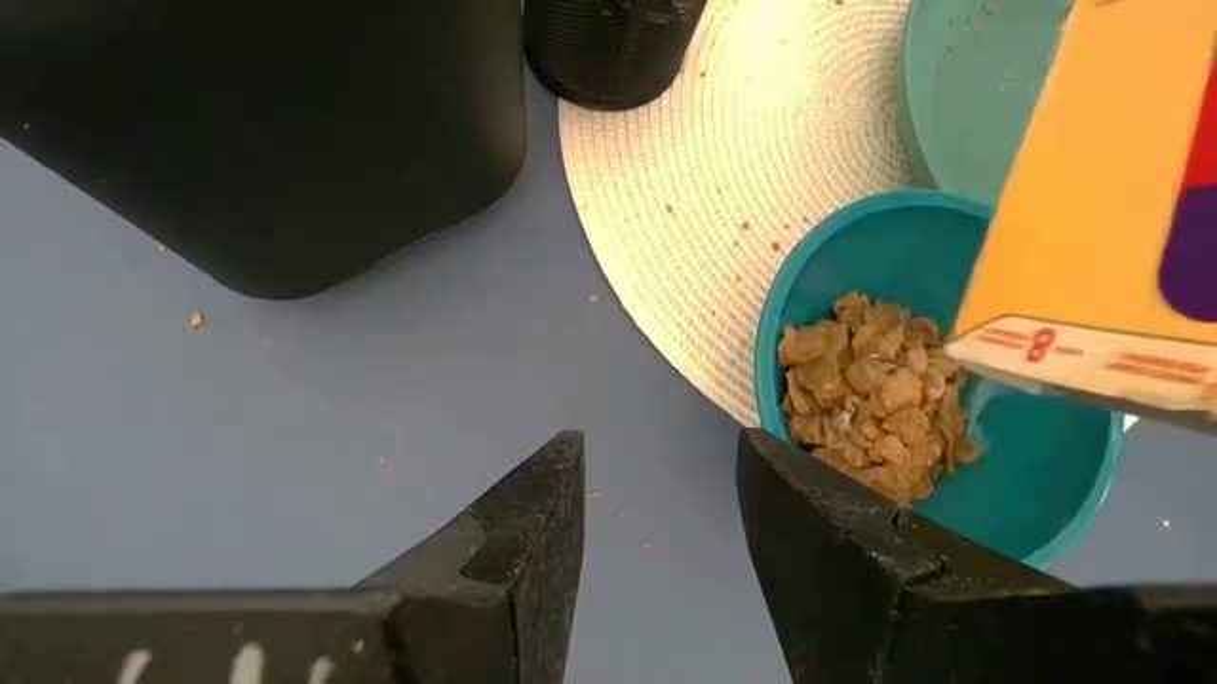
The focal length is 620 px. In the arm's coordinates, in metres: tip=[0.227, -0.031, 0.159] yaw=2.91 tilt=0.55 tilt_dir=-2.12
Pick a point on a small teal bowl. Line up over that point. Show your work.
Small teal bowl: at (894, 247)
Going straight down, the gripper lands at: (566, 455)
Gap right in the picture ≈ 0.137 m
Gap up in the picture ≈ 0.088 m
Picture right, in the arm's axes = (cos(yaw), sin(yaw)) = (cos(2.91), sin(2.91)) = (-0.973, 0.230)
Picture up, in the arm's axes = (-sin(yaw), cos(yaw)) = (-0.230, -0.973)
Move = gap right × picture right + gap up × picture up = 0.137 × (-0.973, 0.230) + 0.088 × (-0.230, -0.973) = (-0.154, -0.054) m
Goal = tip + move = (0.227, -0.031) + (-0.154, -0.054) = (0.073, -0.085) m
Length of the move = √((-0.154)² + (-0.054)²) = 0.163 m
Lined up to begin with (within 0.02 m)? 0.163 ≥ 0.02, so no
